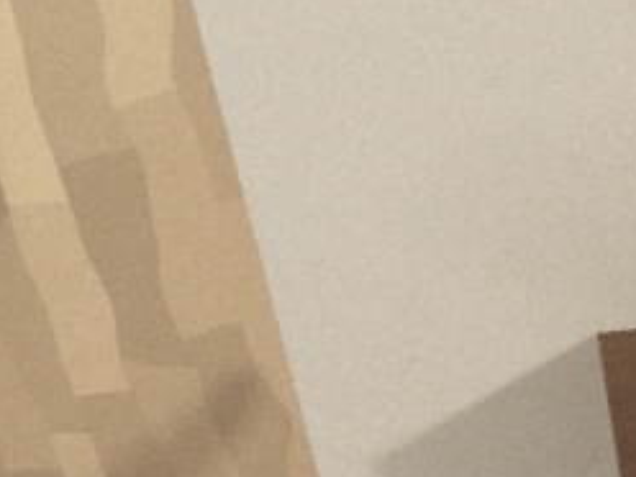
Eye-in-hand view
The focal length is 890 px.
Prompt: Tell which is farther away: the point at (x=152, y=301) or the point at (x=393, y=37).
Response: point at (x=152, y=301)

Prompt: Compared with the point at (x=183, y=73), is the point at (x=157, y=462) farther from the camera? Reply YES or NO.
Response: YES.

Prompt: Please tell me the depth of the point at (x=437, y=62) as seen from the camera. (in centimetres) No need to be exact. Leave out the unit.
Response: 14

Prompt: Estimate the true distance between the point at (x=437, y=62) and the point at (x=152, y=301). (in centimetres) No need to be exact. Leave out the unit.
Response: 7

